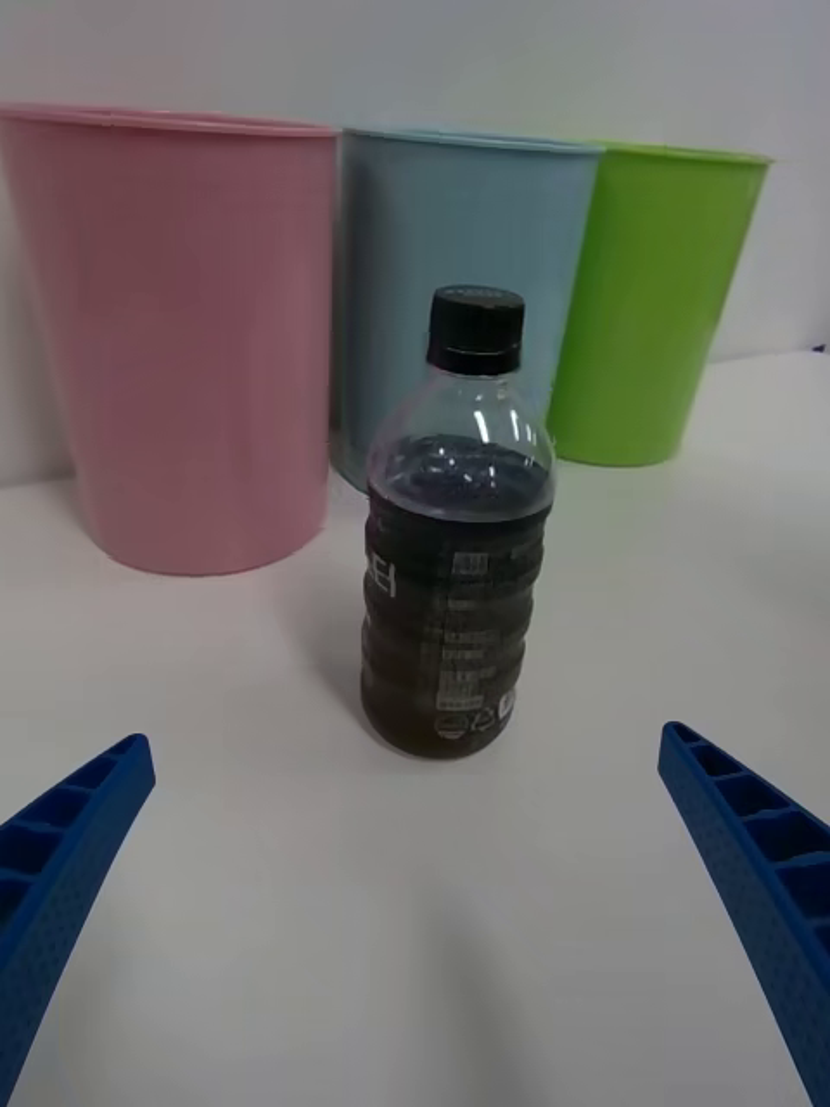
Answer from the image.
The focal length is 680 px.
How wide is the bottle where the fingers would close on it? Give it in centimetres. 6.2 cm
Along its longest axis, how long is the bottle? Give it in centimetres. 18.1 cm
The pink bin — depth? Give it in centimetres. 30.3 cm
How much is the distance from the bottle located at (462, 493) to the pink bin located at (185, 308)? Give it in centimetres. 16.9 cm
